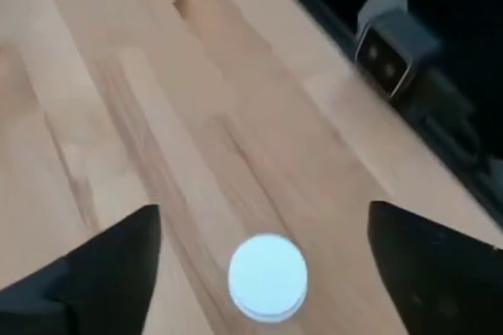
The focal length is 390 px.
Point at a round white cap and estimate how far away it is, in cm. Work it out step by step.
Pixel: (269, 270)
Endpoints: (229, 278), (306, 278)
Span in pixels = 306 - 229 = 77 px
Physical span ~ 3.4 cm
Depth = focal length * physical span / span in pixels = 390 * 3.4 / 77 = 17.2 cm
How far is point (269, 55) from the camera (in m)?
0.317
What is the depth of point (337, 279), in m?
0.237
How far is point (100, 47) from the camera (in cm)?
34.1
